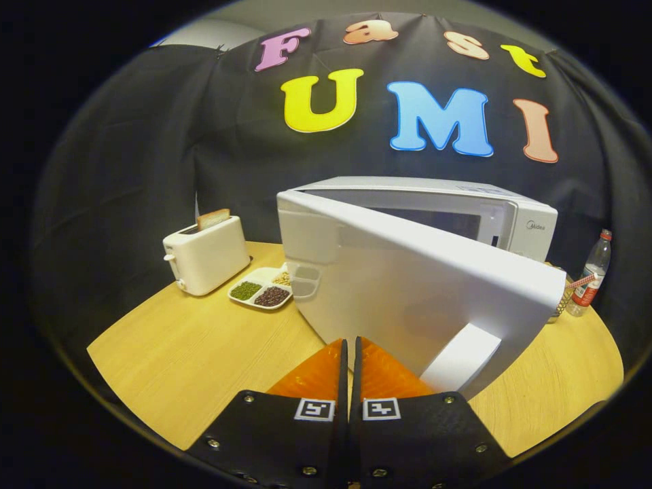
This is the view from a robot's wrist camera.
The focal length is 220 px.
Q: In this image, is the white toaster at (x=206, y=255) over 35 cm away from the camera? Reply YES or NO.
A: YES.
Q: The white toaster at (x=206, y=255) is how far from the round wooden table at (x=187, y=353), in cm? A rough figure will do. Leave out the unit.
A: 25
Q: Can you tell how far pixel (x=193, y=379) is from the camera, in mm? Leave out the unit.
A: 235
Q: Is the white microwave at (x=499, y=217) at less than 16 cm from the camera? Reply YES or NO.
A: NO.
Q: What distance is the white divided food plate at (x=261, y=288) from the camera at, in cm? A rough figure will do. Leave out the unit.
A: 48
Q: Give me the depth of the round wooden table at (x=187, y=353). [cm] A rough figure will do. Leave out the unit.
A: 29
